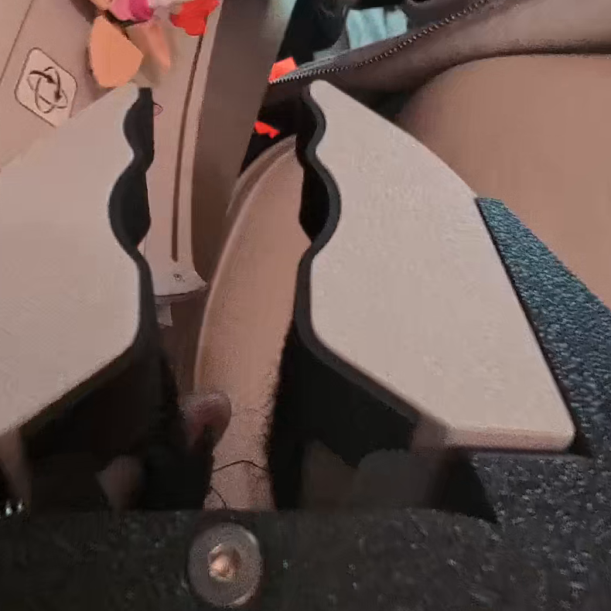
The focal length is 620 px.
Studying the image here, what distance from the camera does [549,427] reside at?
0.238ft

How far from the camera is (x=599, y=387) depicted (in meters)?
0.08

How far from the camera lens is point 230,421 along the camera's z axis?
193 millimetres

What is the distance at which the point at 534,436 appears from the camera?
0.07 meters

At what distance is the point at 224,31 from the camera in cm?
21.0

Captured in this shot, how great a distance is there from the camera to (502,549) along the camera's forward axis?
60 millimetres
